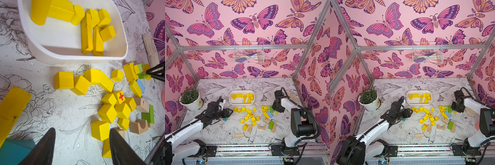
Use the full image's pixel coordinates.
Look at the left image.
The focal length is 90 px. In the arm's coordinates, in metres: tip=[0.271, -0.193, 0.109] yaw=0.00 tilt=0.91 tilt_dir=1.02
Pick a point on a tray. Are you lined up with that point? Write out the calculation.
Tray: pixel (69, 58)
Where the gripper would land if lowered straight down: (53, 122)
Error right in the picture ≈ -0.003 m
Error up in the picture ≈ 0.092 m
Picture right, in the arm's axes = (cos(yaw), sin(yaw)) = (cos(0.00), sin(0.00)) = (1.000, 0.000)
Picture up, in the arm's axes = (-sin(yaw), cos(yaw)) = (0.000, 1.000)
Move = error right · picture right + error up · picture up = -0.003 · (1.000, 0.000) + 0.092 · (0.000, 1.000) = (-0.003, 0.092) m
Goal = tip + move = (0.271, -0.193) + (-0.003, 0.092) = (0.268, -0.101) m
Distance to move = √((-0.003)² + 0.092²) = 0.092 m
Lined up (within 0.02 m)? 0.092 ≥ 0.02, so no
